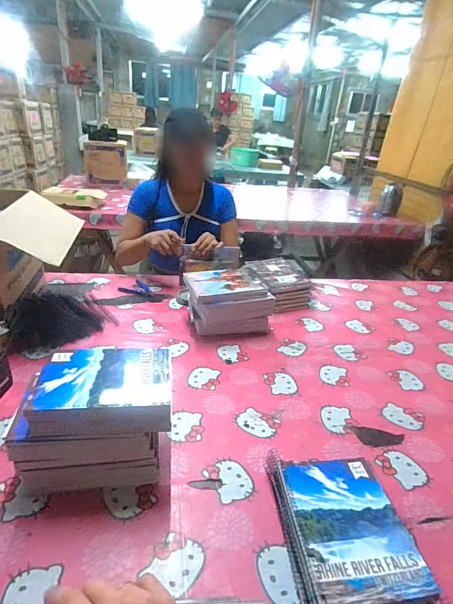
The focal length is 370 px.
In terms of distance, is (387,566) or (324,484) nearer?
(387,566)

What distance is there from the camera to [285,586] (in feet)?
1.602

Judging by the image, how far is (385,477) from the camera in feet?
2.173

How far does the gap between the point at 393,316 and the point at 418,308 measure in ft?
0.509

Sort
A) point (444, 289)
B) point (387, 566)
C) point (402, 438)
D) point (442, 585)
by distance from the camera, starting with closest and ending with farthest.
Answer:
point (387, 566)
point (442, 585)
point (402, 438)
point (444, 289)

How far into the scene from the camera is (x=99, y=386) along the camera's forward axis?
560mm

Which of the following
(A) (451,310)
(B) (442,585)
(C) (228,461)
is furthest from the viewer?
(A) (451,310)

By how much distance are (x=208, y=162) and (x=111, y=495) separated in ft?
3.937

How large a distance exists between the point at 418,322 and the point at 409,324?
0.043 metres

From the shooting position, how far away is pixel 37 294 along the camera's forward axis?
1119mm

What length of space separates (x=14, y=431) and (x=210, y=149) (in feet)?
3.912

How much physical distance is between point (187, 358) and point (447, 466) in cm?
58.7

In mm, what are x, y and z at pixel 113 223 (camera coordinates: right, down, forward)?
(-671, -463, 2192)

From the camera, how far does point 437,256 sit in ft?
7.927

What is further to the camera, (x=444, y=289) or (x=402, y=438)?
(x=444, y=289)

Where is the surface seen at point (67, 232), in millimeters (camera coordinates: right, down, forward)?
(-442, -191, 1024)

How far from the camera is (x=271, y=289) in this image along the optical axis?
1183 mm

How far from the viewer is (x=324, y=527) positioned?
0.506 m

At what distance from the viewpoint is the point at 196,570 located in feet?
1.635

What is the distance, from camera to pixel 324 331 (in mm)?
1116

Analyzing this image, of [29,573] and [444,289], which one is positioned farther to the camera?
[444,289]

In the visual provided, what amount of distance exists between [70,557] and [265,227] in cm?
218.5

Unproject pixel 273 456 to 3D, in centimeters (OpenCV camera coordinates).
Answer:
(7.7, 25.6, 61.2)
